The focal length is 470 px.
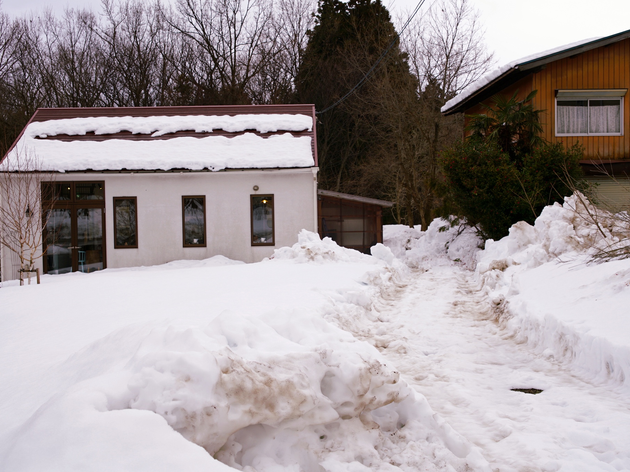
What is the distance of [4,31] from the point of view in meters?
28.4

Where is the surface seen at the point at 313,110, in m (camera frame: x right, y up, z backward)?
(-0.06, 5.09, -19.11)

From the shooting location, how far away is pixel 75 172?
14716mm

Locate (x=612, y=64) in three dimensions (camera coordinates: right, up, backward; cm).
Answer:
(980, 565, -1551)

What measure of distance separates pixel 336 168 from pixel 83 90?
1698cm

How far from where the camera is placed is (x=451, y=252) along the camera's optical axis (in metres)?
17.1

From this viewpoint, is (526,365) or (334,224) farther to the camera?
(334,224)

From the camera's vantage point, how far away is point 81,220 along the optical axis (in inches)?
596

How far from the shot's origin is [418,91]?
23995mm

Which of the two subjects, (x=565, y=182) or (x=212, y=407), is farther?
(x=565, y=182)

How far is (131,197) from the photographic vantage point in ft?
49.7

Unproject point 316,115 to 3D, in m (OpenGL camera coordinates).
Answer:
(0.14, 8.32, -32.66)

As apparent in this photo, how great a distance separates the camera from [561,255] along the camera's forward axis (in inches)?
338

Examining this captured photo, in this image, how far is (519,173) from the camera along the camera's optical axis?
13.4 meters

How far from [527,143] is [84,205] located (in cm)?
1409

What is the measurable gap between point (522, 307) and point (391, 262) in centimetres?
673

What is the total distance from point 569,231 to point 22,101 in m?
31.6

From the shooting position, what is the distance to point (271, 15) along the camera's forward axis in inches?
1252

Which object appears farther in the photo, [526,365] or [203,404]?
[526,365]

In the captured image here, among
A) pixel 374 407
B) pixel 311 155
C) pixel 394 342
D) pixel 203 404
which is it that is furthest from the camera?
pixel 311 155

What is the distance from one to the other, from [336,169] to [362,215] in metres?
14.8

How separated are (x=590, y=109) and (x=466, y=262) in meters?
6.57

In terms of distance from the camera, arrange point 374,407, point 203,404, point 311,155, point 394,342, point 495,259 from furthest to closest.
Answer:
point 311,155
point 495,259
point 394,342
point 374,407
point 203,404
